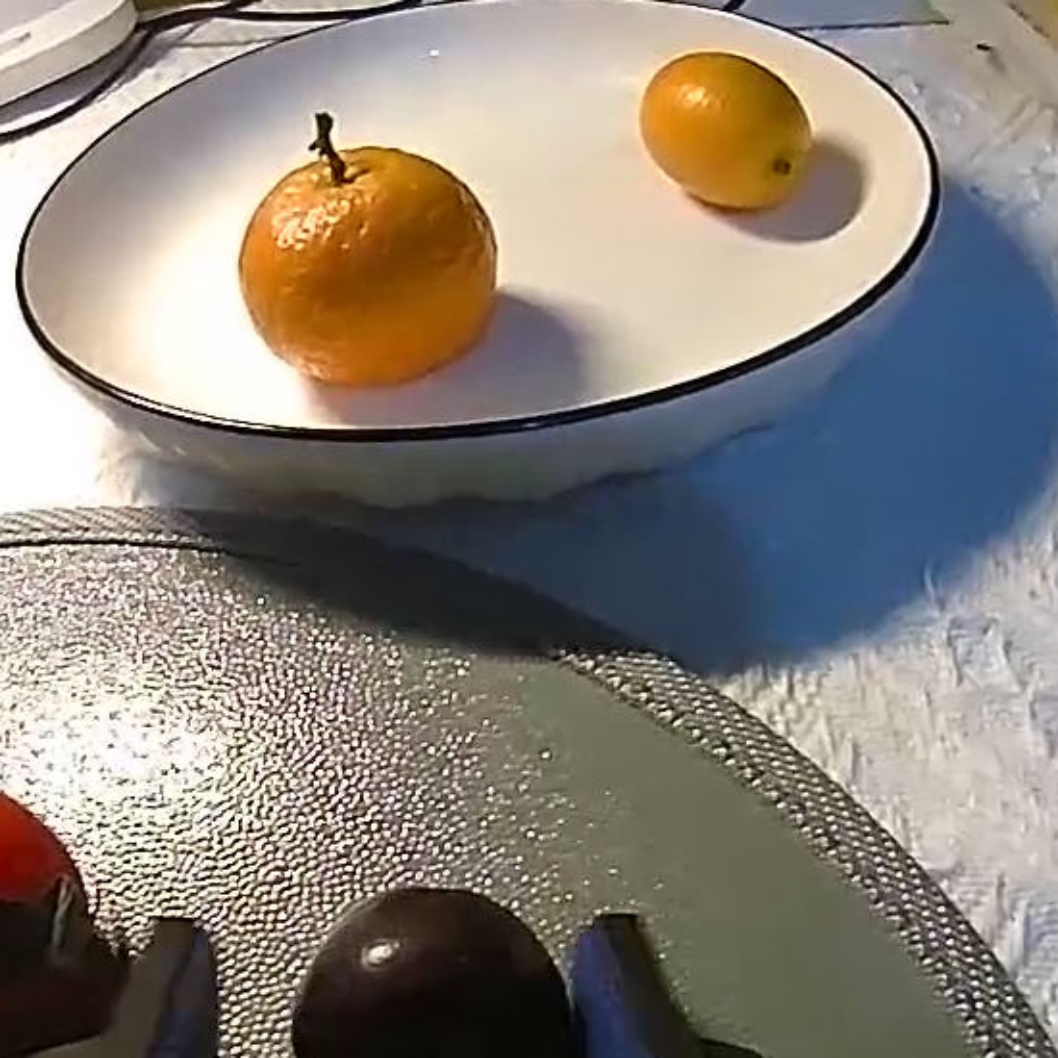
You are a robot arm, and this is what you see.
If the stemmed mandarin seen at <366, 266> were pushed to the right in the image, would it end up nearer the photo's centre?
yes
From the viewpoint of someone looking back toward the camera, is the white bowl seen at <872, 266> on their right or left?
left
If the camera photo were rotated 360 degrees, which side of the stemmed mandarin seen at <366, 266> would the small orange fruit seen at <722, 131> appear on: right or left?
right
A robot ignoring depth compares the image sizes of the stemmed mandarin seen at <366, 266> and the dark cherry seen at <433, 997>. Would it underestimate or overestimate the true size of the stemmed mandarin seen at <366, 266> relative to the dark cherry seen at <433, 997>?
underestimate
